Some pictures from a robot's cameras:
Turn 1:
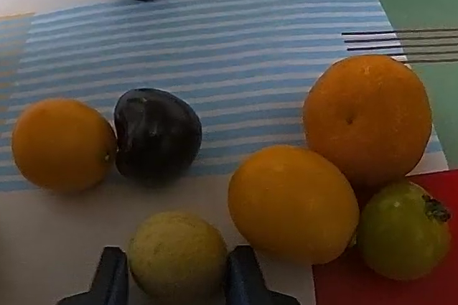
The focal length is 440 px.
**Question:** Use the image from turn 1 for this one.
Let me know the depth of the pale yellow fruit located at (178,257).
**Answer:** The camera is 10.9 cm from the pale yellow fruit located at (178,257).

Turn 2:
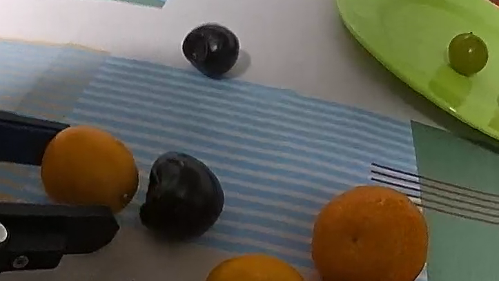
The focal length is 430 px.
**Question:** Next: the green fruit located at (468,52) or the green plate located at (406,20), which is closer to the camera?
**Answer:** I'd say the green fruit.

